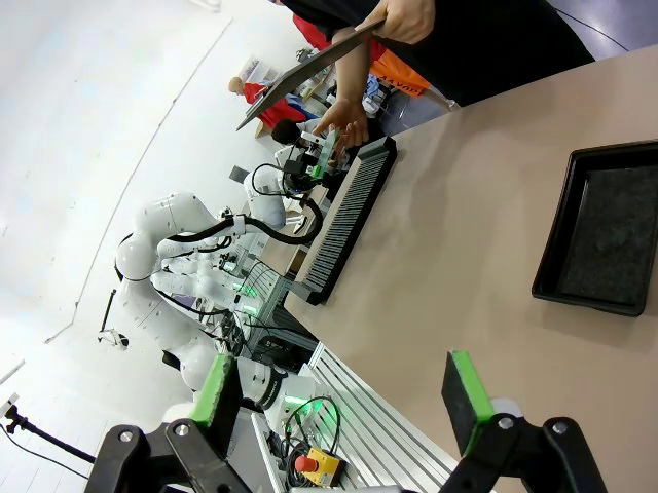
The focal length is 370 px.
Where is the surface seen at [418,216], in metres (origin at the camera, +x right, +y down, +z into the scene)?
(0.173, -0.075, 0.705)

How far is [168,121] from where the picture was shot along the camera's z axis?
4.684 metres

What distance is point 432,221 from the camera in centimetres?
65.3

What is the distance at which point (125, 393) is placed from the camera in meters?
3.677

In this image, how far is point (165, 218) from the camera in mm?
836

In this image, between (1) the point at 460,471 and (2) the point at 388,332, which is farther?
(2) the point at 388,332

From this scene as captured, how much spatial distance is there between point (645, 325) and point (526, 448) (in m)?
0.273

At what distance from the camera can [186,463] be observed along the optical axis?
81 millimetres

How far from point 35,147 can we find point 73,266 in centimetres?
186.5

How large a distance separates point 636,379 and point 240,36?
235.78 inches

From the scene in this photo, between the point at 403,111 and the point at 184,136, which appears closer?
the point at 403,111

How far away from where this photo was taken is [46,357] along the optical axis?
3.258 meters

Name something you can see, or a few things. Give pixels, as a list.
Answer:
- PCB (328, 157)

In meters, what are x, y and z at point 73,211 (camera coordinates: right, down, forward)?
(-3.636, -0.617, 4.319)

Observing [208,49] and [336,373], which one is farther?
[208,49]

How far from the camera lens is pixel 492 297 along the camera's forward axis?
0.439 m

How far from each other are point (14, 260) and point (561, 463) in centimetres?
607.8

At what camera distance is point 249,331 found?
81.26 inches
